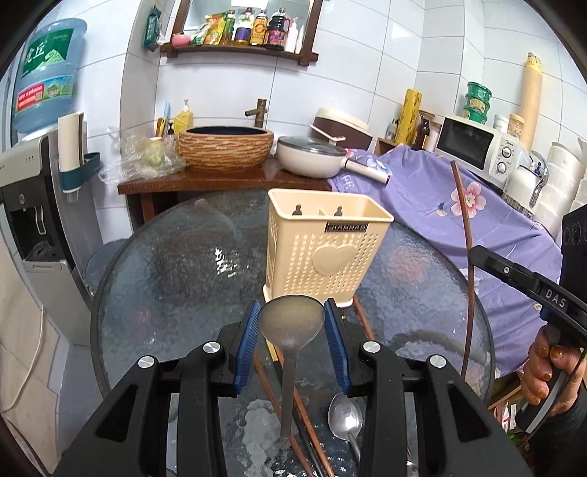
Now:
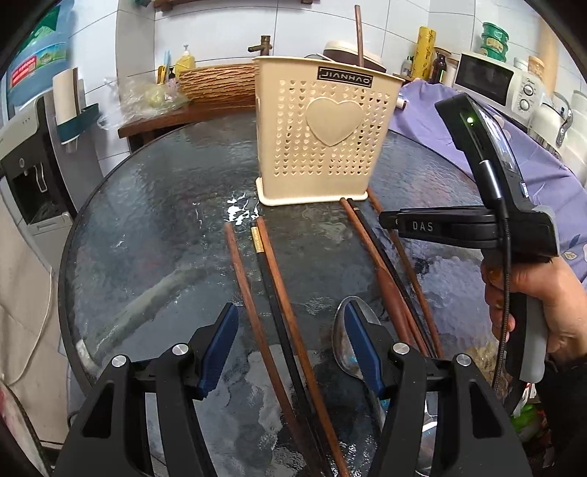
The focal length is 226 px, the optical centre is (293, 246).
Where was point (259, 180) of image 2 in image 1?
[267, 290]
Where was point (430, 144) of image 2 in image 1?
[410, 218]
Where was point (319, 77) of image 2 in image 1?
[326, 230]
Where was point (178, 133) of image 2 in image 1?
[181, 210]
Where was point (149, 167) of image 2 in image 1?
[160, 254]
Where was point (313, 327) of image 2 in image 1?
[315, 411]
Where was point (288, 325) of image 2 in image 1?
[299, 411]
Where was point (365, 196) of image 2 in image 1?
[351, 302]
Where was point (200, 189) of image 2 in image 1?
[215, 293]
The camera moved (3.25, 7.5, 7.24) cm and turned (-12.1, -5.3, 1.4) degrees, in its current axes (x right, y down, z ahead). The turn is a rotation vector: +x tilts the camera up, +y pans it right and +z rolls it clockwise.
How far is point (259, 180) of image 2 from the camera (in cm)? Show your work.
In image 1: (267, 290)
Lens distortion: small
Corrected for the turn = (267, 290) rotated by (12.1, 5.3, -1.4) degrees = (289, 242)
Shift in y = 242 − 180 = 62 px
Pixels from centre = 242 − 246 = -4 px
Depth = (focal length × move down − pixels from centre × move ahead) / shift = (226 × 7.5 − (-4) × 7.24) / 62 = (1695 − (-28.96)) / 62 = 1723.96 / 62 = 27.8 cm
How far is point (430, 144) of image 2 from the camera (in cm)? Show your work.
In image 1: (410, 218)
Lens distortion: too large to triangulate
Depth by eye ≈ 59.6 cm
